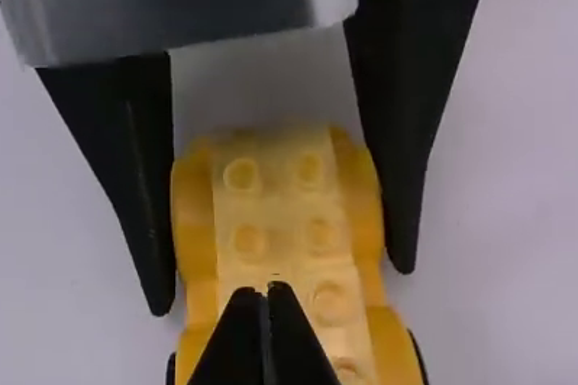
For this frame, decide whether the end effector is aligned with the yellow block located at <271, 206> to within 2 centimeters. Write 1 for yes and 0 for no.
1
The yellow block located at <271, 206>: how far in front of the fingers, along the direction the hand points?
4.4 centimeters forward.
